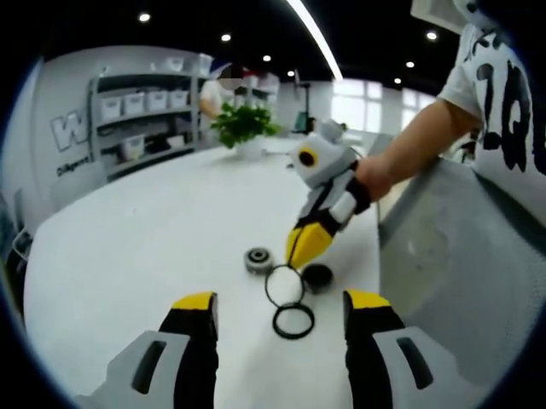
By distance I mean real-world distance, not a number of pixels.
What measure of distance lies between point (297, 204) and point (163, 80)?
268.5cm

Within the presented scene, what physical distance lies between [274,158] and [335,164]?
0.78 meters

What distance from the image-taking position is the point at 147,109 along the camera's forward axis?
1495 mm

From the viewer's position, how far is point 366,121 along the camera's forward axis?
12.638 feet

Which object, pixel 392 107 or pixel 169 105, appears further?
pixel 392 107

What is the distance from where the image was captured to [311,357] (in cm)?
13.1

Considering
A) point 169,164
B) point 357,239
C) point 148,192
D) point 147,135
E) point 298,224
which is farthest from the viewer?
point 147,135

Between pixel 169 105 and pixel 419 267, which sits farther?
pixel 169 105

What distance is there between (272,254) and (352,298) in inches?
7.49

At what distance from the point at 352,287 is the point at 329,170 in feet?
0.52

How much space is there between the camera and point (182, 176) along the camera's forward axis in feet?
2.21

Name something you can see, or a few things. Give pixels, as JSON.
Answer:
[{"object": "thicker black rubber ring", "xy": [275, 322]}]

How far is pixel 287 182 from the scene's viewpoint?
0.58 m

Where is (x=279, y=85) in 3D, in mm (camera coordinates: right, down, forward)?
(49, -3448, 4180)

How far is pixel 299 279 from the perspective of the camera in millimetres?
226

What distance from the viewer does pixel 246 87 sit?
10.052 ft

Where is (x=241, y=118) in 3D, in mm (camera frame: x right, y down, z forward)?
(-171, -436, 779)

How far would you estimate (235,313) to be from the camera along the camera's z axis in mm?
178
